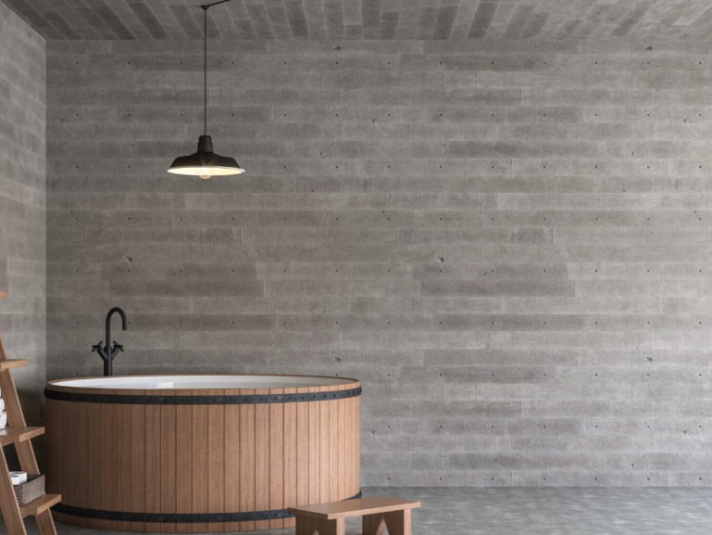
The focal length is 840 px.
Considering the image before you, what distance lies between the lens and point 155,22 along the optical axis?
582 centimetres

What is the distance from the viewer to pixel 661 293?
6.10 m

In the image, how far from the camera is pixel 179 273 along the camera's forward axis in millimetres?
6173

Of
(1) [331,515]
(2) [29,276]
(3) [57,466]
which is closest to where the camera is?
(1) [331,515]

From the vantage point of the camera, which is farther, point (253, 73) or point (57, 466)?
point (253, 73)

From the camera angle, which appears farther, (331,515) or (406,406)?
(406,406)

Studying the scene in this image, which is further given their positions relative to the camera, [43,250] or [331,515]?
[43,250]

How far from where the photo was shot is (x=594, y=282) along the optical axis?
241 inches

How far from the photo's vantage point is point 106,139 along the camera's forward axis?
6.20 metres

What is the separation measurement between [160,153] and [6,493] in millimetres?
2902

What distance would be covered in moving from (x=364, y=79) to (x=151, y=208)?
1840mm

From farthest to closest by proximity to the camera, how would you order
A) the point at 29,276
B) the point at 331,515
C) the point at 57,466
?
1. the point at 29,276
2. the point at 57,466
3. the point at 331,515

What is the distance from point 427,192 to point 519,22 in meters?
1.35

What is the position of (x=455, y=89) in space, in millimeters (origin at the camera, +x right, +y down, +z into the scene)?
(741, -1317, 6190)

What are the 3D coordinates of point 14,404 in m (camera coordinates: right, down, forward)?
(-1.89, 0.76, 4.65)

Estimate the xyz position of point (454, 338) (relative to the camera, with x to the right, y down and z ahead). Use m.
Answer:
(0.72, 0.52, 6.12)

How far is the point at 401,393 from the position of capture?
6.11 meters

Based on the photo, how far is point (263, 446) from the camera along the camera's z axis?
15.3 feet

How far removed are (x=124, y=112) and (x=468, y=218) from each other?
2652 millimetres

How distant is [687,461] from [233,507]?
11.1 feet

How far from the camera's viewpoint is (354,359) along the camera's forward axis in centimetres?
614

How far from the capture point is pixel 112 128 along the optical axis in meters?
6.20

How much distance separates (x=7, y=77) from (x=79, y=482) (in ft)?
8.71
